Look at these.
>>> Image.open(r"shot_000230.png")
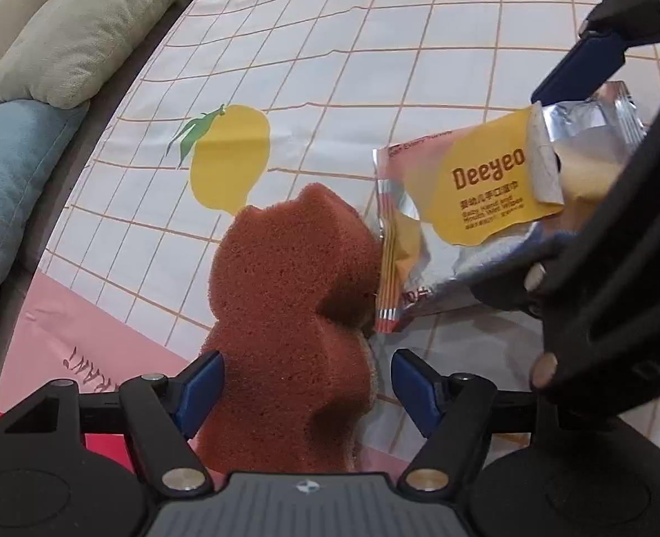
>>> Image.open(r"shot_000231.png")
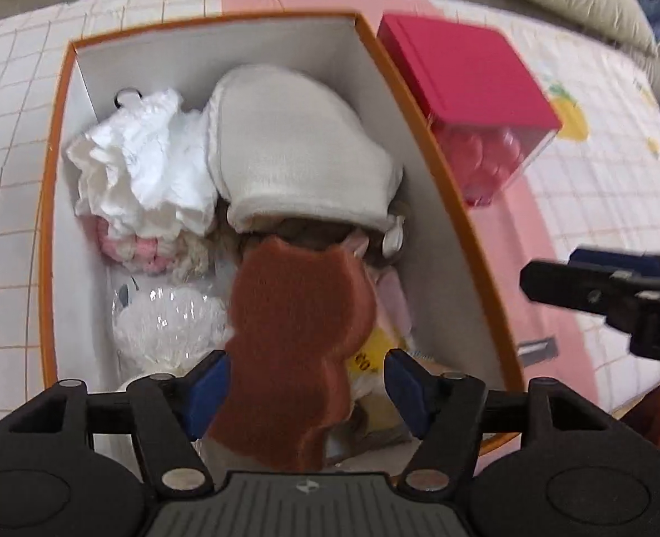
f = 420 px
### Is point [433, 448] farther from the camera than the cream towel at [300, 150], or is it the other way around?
cream towel at [300, 150]

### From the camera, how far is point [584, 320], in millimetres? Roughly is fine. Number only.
336

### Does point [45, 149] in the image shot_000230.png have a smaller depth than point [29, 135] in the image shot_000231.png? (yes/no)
No

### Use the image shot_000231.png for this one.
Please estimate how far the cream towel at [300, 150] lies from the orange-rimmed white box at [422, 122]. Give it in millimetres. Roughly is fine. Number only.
74

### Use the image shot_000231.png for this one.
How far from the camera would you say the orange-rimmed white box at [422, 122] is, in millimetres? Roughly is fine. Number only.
223

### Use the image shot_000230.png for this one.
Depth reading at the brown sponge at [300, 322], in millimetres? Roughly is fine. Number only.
138

